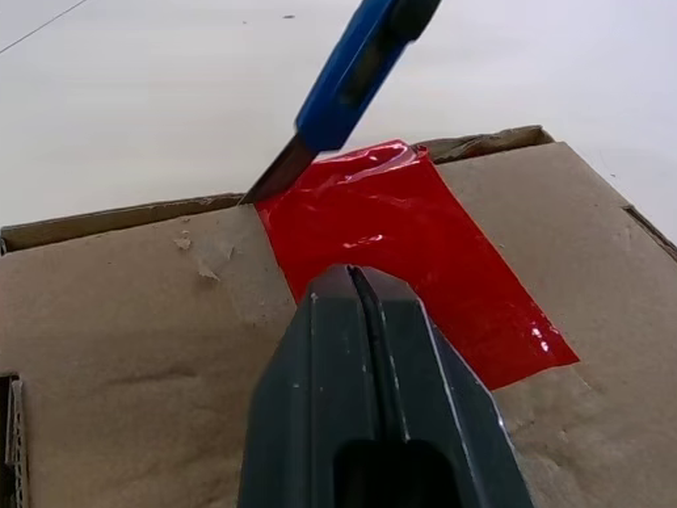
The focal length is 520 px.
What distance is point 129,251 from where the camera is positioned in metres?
0.108

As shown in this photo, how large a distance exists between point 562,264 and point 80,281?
4.16 inches

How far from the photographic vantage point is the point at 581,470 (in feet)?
0.303

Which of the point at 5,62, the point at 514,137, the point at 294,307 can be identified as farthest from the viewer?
the point at 5,62

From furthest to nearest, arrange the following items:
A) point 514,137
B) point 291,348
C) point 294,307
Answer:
1. point 514,137
2. point 294,307
3. point 291,348

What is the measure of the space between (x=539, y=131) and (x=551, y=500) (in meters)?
0.123

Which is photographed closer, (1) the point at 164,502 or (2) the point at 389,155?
(1) the point at 164,502

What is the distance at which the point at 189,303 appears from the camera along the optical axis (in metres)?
0.102

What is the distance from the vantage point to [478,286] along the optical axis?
114 mm

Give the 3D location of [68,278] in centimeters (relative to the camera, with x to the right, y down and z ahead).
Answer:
(-5.5, 0.5, 10.3)

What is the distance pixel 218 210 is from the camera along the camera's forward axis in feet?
0.388

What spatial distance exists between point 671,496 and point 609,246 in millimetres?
59

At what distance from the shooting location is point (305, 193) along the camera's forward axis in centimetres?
12.5

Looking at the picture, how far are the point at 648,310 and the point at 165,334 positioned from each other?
0.337ft

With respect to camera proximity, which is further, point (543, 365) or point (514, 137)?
point (514, 137)

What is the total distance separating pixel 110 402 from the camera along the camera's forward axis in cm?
8.7

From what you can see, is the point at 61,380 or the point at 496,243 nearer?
the point at 61,380

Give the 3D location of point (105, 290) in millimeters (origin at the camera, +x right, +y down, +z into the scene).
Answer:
(-47, 7, 102)

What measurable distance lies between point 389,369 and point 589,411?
5.6cm

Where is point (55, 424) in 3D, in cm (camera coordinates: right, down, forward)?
(-4.7, 2.8, 8.4)

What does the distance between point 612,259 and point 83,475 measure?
0.119 m

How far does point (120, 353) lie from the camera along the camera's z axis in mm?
93

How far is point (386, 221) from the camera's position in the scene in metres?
0.121
